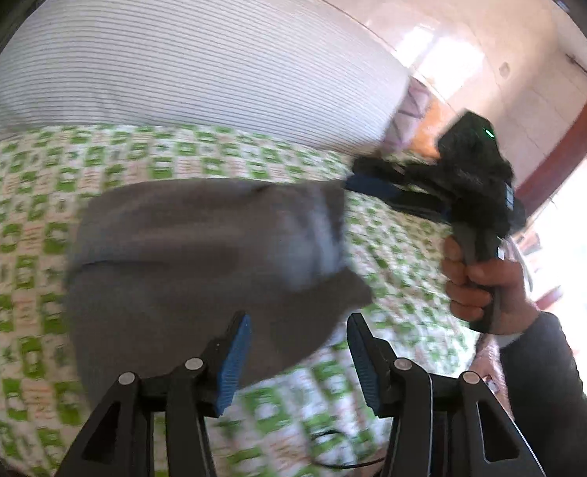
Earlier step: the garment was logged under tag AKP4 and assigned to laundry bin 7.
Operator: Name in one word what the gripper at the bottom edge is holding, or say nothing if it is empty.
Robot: nothing
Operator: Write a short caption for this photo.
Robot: Dark garment on a patterned sheet
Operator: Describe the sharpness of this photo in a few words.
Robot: slightly blurry
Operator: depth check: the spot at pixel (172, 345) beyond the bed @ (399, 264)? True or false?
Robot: False
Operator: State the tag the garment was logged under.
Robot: AKP4
